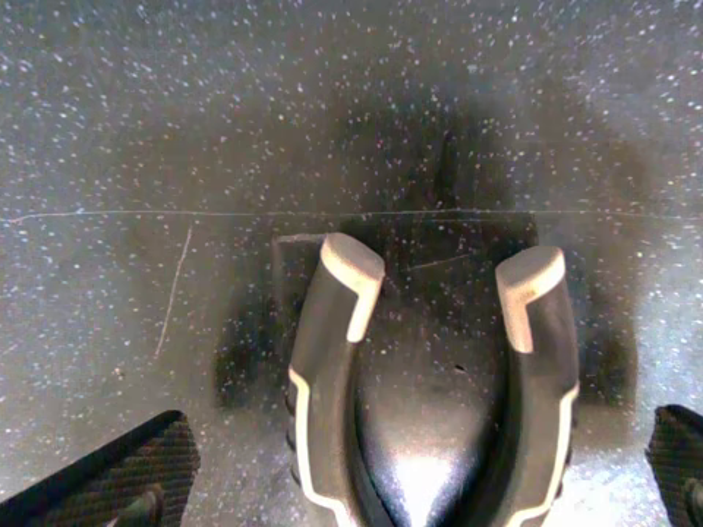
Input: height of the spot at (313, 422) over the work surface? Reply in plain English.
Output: Its height is 0.016 metres.
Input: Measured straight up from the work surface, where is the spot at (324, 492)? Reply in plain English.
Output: It's 0.015 metres up.
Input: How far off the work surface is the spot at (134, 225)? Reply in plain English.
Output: Its height is 0.000 metres.
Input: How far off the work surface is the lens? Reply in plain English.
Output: The camera is at 0.093 metres.
